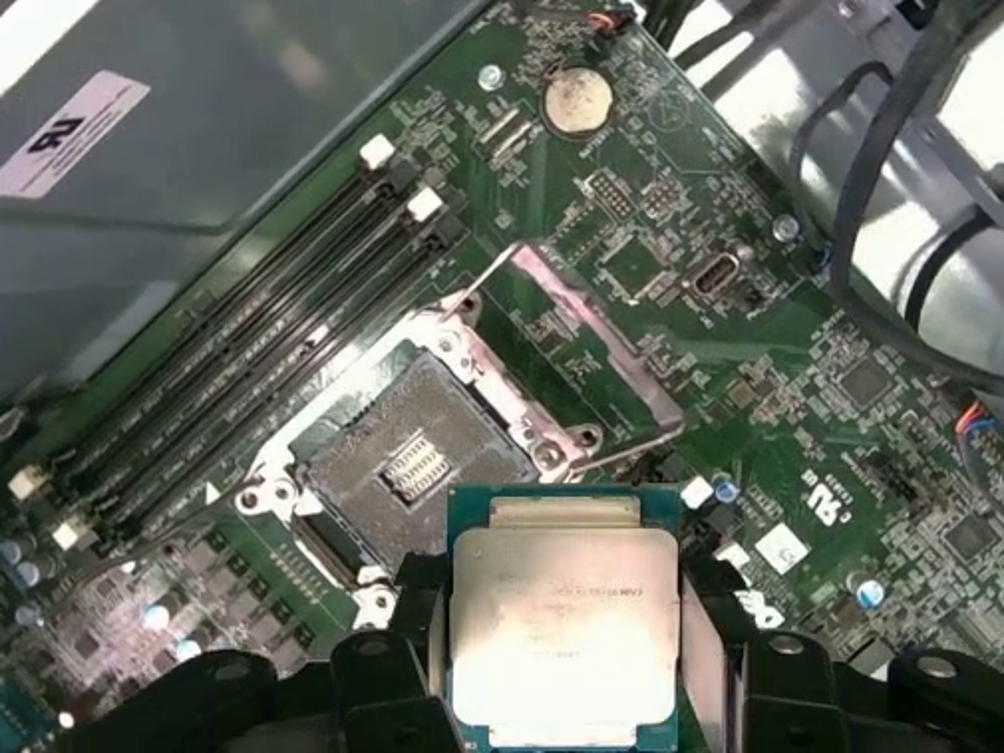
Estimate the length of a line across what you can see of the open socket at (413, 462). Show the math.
Real size ~ 8.7 cm
Edges: (312, 561), (508, 371)
Apparent size = sqrt((508 - 312)**2 + (561 - 371)**2) = 273 px
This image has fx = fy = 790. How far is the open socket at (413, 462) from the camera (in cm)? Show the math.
Distance = focal length * real size / apparent size = 790 * 8.7 / 273 = 25.2 cm
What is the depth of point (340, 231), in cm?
24.4
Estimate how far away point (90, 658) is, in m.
0.257
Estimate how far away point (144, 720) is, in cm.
9.3
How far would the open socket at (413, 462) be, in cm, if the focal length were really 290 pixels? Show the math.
Distance = focal length * real size / apparent size = 290 * 8.7 / 273 = 9.2 cm
